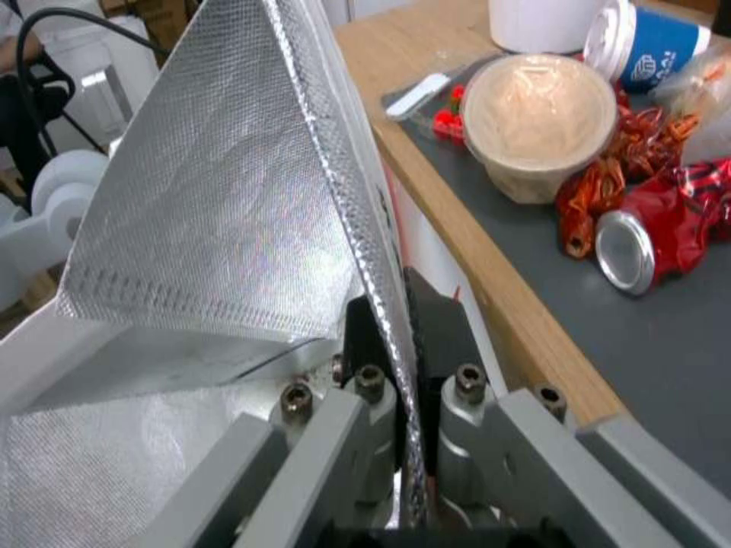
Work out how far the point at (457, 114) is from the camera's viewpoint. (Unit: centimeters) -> roughly 50.0 cm
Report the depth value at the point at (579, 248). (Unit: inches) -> roughly 13.0 in
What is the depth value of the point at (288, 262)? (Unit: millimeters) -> roughly 184 mm
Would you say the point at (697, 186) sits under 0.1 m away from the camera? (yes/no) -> no
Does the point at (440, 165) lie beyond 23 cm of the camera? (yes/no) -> yes
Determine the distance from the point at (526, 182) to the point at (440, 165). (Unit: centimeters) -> roughly 13.3 cm
